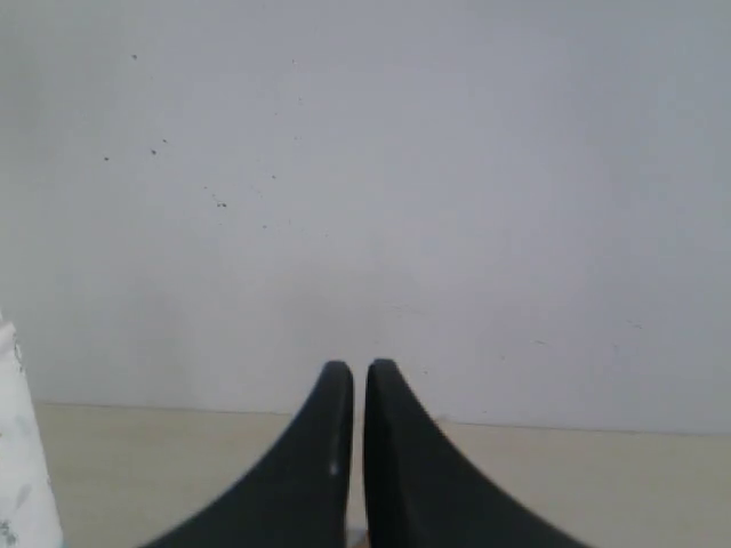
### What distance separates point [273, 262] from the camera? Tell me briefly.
Estimated at 772 millimeters.

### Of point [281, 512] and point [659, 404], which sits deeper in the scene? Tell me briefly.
Point [659, 404] is further away.

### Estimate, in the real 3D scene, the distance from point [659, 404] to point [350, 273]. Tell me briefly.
I'd say 389 millimeters.

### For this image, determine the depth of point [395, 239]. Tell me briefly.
That's 704 millimeters.

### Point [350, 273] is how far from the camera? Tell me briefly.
It's roughly 736 millimeters from the lens.

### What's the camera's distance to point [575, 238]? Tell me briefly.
I'd estimate 628 millimeters.

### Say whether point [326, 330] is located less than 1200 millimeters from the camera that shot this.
yep

